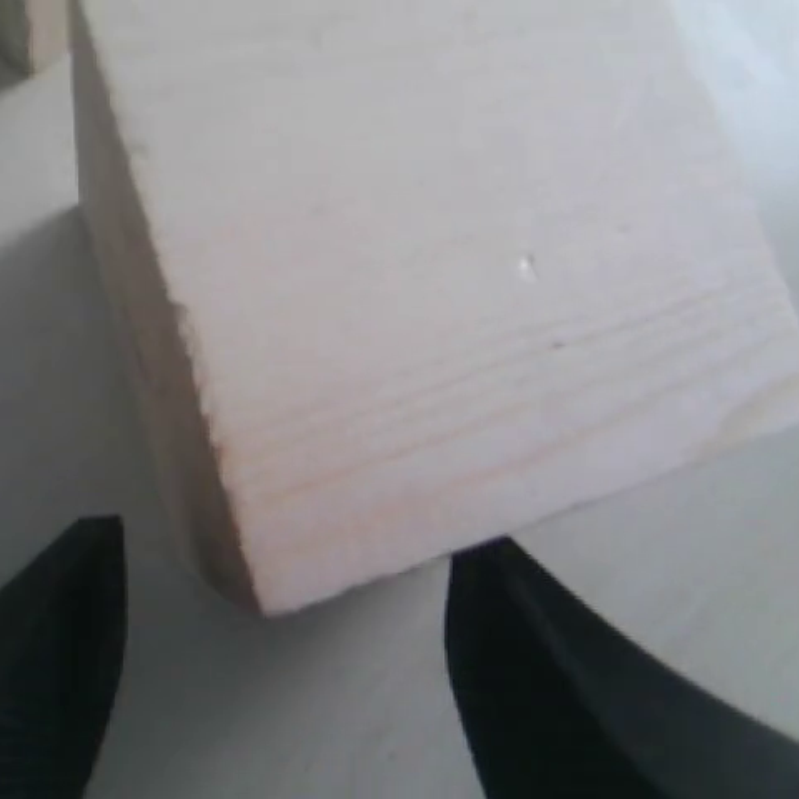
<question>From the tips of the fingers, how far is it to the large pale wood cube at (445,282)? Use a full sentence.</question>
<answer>The large pale wood cube at (445,282) sits 2.0 in from the gripper's fingertips.</answer>
